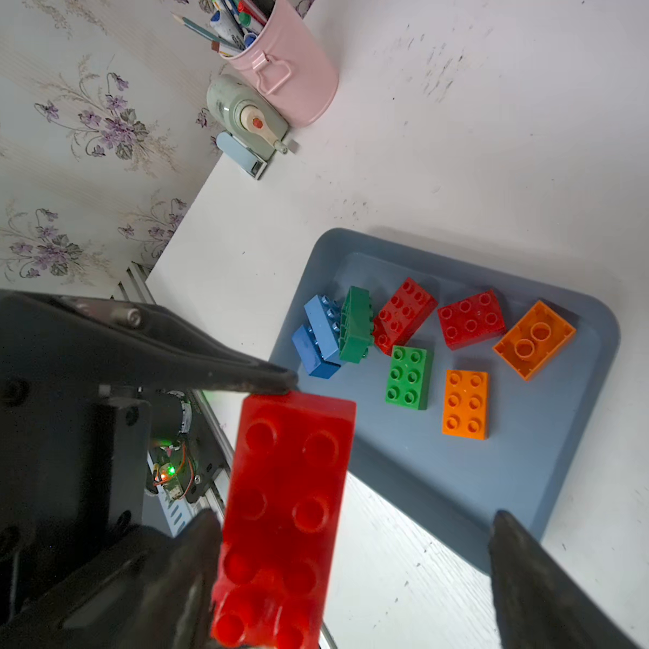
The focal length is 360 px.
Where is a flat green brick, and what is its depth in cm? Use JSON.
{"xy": [408, 376], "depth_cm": 31.6}
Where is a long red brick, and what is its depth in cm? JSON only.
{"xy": [289, 505], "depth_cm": 10.7}
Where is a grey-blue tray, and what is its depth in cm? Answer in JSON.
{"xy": [442, 482], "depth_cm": 30.1}
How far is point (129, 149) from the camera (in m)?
0.578
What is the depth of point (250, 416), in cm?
11.0
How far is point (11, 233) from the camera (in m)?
0.551
